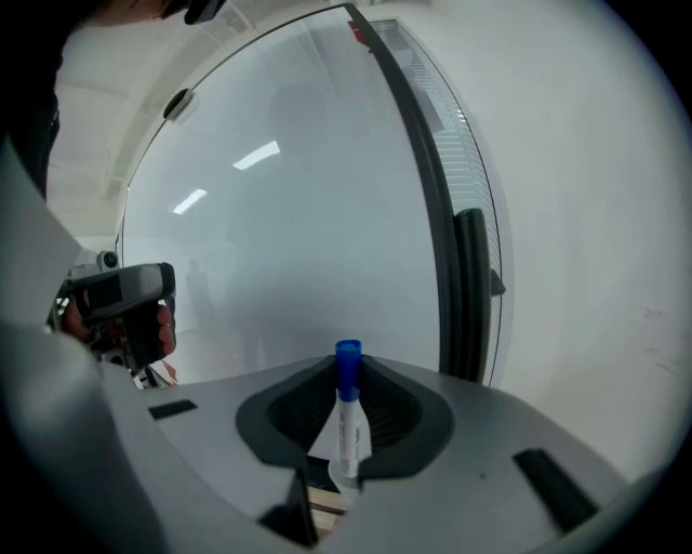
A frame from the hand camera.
**Is pixel (291, 131) less than 230 millimeters from the camera? Format: JSON**
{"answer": true}

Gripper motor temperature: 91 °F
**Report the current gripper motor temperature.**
91 °F

**What's the camera depth reading for pixel (466, 226) (millimeters)? No need to be exact. Format: JSON**
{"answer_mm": 103}

**Depth reading at the pale board @ (304, 239) (millimeters)? No need to be exact. Format: JSON**
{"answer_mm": 147}

**Depth of pixel (250, 143) minus depth of pixel (453, 344) (millimeters)? No need to be exact. Format: JSON**
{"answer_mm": 29}

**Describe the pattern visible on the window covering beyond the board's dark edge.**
Thin horizontal stripes

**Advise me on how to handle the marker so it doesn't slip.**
Grip it firmly around the middle of its barrel, keeping it steady without squeezing too hard.

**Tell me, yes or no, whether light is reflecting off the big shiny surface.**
Yes, it is.

